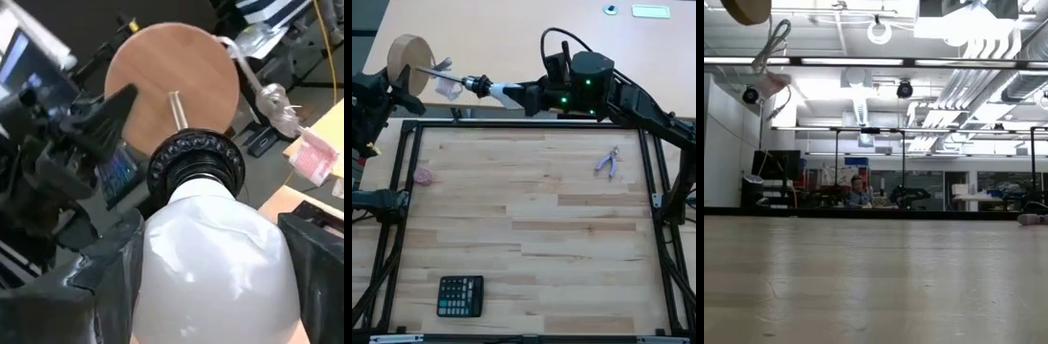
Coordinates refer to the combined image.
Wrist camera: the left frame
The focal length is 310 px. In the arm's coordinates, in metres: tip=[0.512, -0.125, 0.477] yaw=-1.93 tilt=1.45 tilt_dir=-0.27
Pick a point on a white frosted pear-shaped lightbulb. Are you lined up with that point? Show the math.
White frosted pear-shaped lightbulb: at (212, 263)
Where the gripper would land, going straight down: (214, 227)
Offset right in the picture ≈ 0.000 m
Offset up in the picture ≈ -0.019 m
Picture right, in the arm's axes = (cos(yaw), sin(yaw)) = (cos(-1.93), sin(-1.93)) = (-0.352, -0.936)
Picture up, in the arm's axes = (-sin(yaw), cos(yaw)) = (0.936, -0.352)
Move = offset right × picture right + offset up × picture up = 0.000 × (-0.352, -0.936) + (-0.019) × (0.936, -0.352) = (-0.018, 0.007) m
Goal = tip + move = (0.512, -0.125) + (-0.018, 0.007) = (0.494, -0.118) m
Distance to move = √((-0.018)² + 0.007²) = 0.019 m
Lined up (within 0.02 m)? 0.019 < 0.02, so yes
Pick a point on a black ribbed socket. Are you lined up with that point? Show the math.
Black ribbed socket: at (194, 163)
Where the gripper would land, going straight down: (214, 227)
Offset right in the picture ≈ -0.003 m
Offset up in the picture ≈ 0.045 m
Picture right, in the arm's axes = (cos(yaw), sin(yaw)) = (cos(-1.93), sin(-1.93)) = (-0.352, -0.936)
Picture up, in the arm's axes = (-sin(yaw), cos(yaw)) = (0.936, -0.352)
Move = offset right × picture right + offset up × picture up = -0.003 × (-0.352, -0.936) + 0.045 × (0.936, -0.352) = (0.043, -0.013) m
Goal = tip + move = (0.512, -0.125) + (0.043, -0.013) = (0.555, -0.138) m
Distance to move = √(0.043² + (-0.013)²) = 0.045 m
Lined up (within 0.02 m)? 0.045 ≥ 0.02, so no
